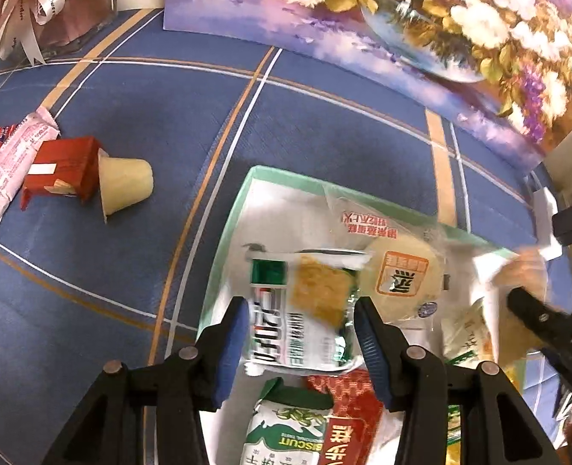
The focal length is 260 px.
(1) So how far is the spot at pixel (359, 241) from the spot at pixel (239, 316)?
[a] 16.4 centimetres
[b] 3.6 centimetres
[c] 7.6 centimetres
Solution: [c]
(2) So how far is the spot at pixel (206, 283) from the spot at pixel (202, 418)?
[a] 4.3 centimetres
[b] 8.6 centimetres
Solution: [b]
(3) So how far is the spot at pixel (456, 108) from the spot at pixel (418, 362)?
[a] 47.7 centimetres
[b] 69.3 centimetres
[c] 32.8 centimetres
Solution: [c]
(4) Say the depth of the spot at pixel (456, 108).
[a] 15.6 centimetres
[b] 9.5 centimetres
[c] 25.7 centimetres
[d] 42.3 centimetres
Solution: [c]
